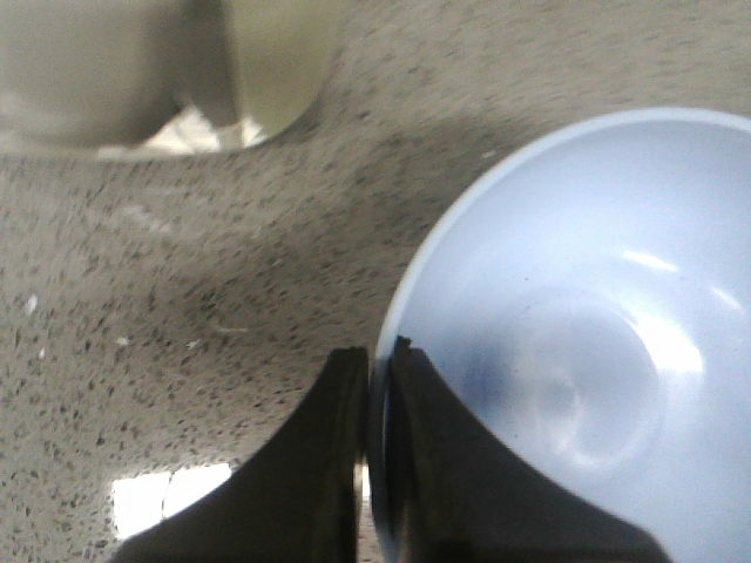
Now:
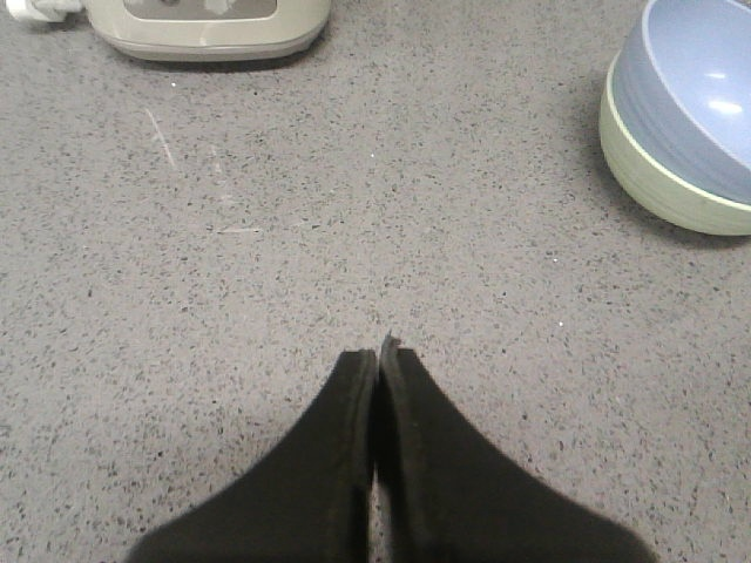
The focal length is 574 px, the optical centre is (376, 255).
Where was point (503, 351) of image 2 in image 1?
out of view
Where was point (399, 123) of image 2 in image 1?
hidden
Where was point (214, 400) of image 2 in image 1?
out of view
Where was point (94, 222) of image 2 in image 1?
out of view
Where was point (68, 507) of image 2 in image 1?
out of view
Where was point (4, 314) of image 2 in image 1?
out of view
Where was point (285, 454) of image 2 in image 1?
on the gripper
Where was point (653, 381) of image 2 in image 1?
out of view
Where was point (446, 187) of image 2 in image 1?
hidden
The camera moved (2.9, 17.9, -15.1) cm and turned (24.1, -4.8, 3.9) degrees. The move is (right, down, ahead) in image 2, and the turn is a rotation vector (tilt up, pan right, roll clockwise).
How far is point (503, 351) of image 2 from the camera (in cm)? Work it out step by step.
Match in image 1: out of view, so can't triangulate
Depth ≈ 28.3 cm
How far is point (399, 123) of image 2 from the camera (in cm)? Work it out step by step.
Match in image 1: hidden, so can't triangulate
Depth ≈ 35.4 cm
